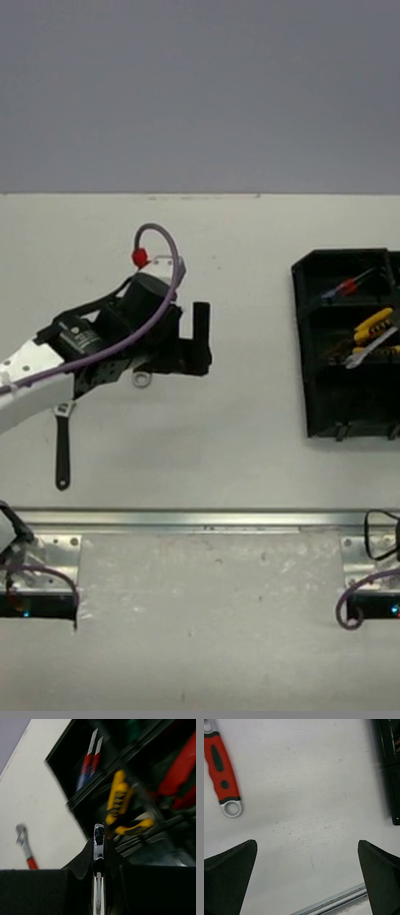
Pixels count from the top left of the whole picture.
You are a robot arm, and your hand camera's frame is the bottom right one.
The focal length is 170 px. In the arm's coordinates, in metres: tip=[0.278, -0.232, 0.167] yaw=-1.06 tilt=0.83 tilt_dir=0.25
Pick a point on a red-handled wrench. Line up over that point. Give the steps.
Red-handled wrench: pixel (219, 767)
Where the gripper would land: (286, 826)
Offset right in the picture ≈ -0.103 m
Offset up in the picture ≈ 0.097 m
Picture right, in the arm's axes = (cos(yaw), sin(yaw)) = (cos(-1.06), sin(-1.06)) = (0.489, -0.872)
Picture up, in the arm's axes = (-sin(yaw), cos(yaw)) = (0.872, 0.489)
Move = offset right * picture right + offset up * picture up = -0.103 * (0.489, -0.872) + 0.097 * (0.872, 0.489) = (0.034, 0.137) m
Goal = tip + move = (0.278, -0.232) + (0.034, 0.137) = (0.312, -0.095) m
Distance to move = sqrt(0.034^2 + 0.137^2) = 0.141 m
Lined up before moving (within 0.02 m)? 0.141 >= 0.02, so no
